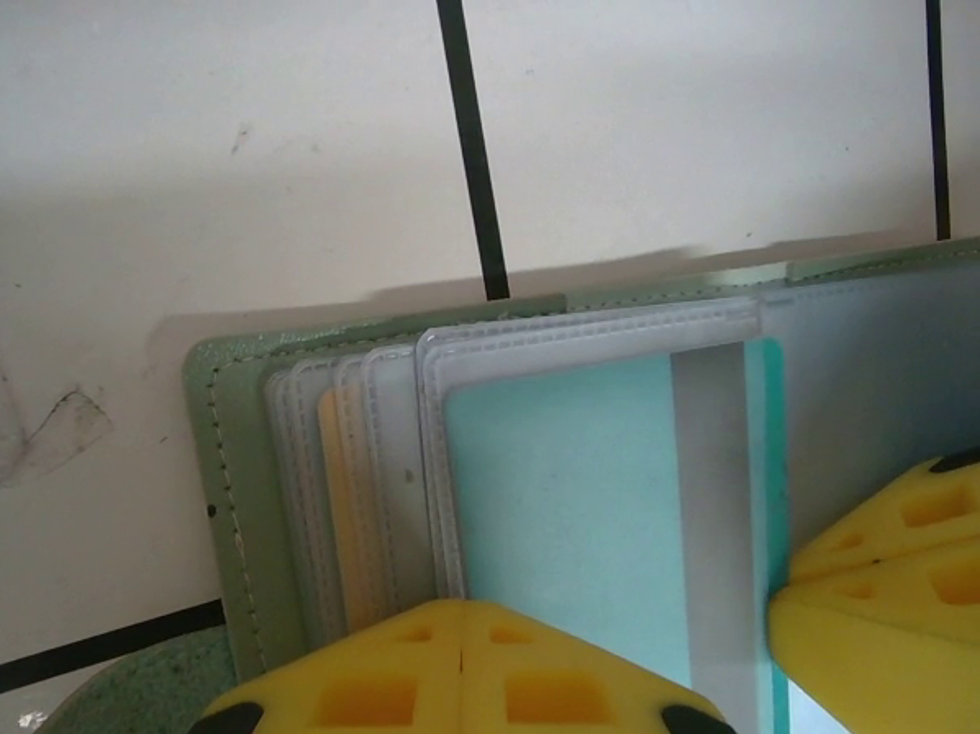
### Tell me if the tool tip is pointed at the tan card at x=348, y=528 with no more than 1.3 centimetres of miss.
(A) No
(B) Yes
A

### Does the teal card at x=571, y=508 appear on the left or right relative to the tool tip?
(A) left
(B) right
B

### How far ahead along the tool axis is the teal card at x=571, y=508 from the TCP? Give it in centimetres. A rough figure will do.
1 centimetre.

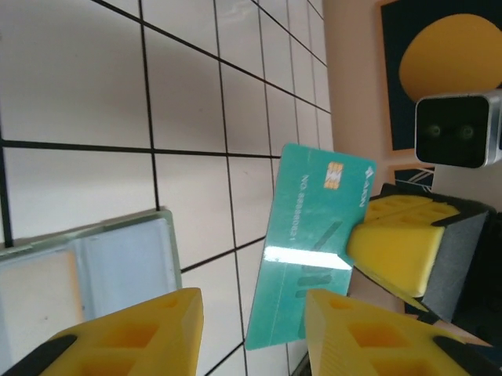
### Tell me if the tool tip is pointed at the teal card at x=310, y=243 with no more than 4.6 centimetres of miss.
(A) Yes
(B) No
A

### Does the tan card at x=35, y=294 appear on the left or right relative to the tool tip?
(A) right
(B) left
B

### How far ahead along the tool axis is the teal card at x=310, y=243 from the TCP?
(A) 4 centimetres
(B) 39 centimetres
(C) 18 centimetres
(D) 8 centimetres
A

